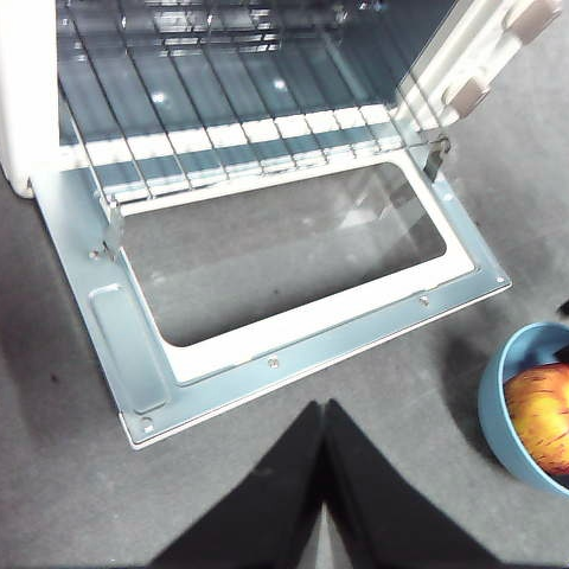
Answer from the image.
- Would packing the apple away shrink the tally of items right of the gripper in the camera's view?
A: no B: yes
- B: yes
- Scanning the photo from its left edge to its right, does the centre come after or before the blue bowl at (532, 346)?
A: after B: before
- B: before
